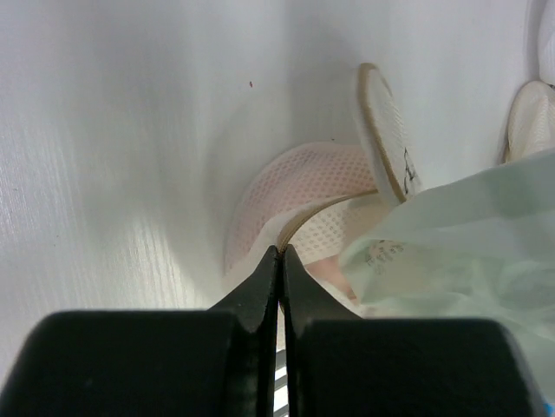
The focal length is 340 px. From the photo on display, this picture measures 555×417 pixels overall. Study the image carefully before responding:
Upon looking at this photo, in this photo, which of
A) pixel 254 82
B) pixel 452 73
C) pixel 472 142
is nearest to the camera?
pixel 254 82

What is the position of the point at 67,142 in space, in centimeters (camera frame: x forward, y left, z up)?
(16.7, 10.7, 3.4)

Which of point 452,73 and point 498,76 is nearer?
point 452,73

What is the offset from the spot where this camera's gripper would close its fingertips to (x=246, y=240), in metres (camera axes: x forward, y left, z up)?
(0.075, 0.022, -0.001)

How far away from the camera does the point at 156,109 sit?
18.9 cm

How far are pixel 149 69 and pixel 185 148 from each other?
0.05 m

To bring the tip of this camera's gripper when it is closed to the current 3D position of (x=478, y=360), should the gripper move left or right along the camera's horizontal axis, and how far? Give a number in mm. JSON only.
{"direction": "right", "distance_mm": 20}

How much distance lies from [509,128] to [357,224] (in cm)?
39.0

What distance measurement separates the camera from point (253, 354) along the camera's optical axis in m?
0.05

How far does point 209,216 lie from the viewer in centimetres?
21.9

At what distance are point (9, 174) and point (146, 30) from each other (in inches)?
3.87

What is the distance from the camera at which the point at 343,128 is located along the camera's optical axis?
0.909 feet

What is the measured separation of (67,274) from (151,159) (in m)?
0.07

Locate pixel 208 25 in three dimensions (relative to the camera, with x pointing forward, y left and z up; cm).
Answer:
(19.8, 4.3, 10.8)

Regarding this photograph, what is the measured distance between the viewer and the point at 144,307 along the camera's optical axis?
20.4 centimetres

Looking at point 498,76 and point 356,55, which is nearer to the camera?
point 356,55

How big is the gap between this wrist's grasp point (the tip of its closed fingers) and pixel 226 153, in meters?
0.10

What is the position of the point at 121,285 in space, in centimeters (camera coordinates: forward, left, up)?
(19.4, 9.2, -4.3)

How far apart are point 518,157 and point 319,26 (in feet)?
1.16

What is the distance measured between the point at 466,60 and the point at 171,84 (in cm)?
33.5

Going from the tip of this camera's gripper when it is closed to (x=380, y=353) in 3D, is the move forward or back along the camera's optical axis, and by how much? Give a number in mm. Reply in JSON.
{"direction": "back", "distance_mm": 117}

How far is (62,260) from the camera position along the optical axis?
174 millimetres

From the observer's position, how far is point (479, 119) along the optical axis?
1.342ft

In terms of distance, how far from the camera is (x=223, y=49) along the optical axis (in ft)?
0.68

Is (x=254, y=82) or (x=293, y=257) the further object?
(x=254, y=82)

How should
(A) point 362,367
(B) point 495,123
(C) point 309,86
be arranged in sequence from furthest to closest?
(B) point 495,123 > (C) point 309,86 > (A) point 362,367

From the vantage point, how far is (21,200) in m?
0.16
